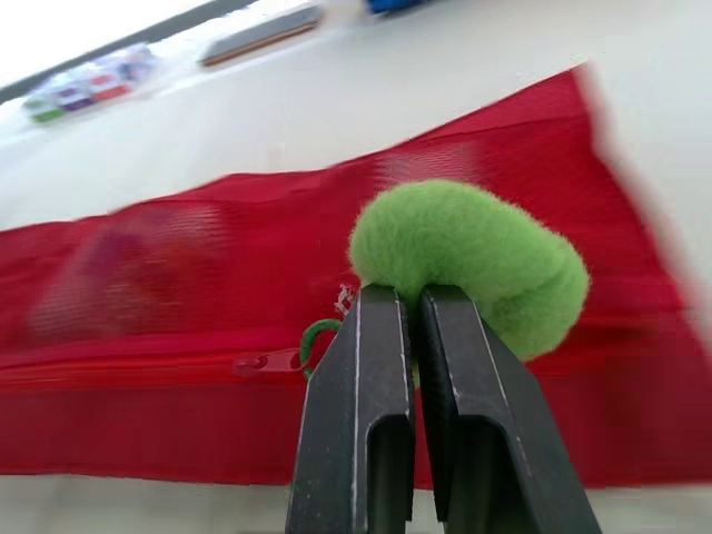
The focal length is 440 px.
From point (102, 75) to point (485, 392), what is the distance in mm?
683

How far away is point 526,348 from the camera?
3.87 inches

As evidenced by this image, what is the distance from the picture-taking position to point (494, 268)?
88 millimetres

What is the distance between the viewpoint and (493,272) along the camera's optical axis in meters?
0.089

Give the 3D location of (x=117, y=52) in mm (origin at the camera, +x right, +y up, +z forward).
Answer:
(-348, 311, 617)

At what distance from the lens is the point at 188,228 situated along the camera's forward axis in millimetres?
223

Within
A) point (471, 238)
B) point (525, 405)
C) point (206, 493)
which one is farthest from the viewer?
point (206, 493)

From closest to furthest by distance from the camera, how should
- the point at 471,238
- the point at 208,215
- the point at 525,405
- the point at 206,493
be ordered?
1. the point at 525,405
2. the point at 471,238
3. the point at 206,493
4. the point at 208,215

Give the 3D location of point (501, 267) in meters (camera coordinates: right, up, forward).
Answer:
(0.029, 0.000, 0.089)

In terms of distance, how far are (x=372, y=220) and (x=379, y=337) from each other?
0.031 meters

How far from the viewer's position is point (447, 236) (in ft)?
0.284

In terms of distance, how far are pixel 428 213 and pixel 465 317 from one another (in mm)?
23

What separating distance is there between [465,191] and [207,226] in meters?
0.162

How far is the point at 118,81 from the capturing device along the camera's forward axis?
562mm

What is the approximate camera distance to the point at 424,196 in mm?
91

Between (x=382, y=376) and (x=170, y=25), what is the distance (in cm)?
90.5

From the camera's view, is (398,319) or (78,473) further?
(78,473)

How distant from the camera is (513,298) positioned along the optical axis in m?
0.094

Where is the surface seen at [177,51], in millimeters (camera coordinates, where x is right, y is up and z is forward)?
(-275, 329, 650)

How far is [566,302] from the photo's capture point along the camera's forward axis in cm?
9.3

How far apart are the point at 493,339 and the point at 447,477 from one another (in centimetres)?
2.2

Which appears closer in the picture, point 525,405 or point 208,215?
point 525,405

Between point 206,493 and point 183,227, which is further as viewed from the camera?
point 183,227
